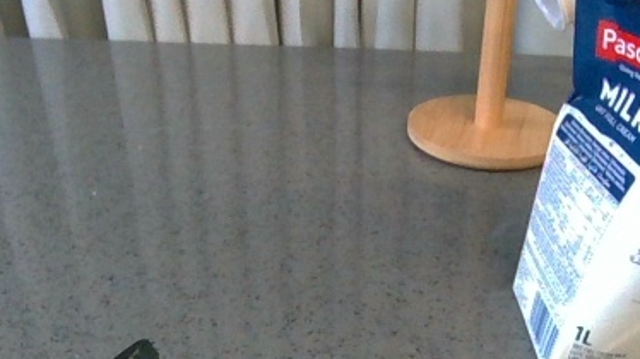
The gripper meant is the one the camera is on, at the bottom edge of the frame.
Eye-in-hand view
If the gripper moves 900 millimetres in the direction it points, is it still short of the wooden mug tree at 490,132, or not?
No.

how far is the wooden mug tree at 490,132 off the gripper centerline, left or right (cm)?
8.0 centimetres right.

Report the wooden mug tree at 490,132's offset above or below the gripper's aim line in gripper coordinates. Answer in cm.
14.3 centimetres down.

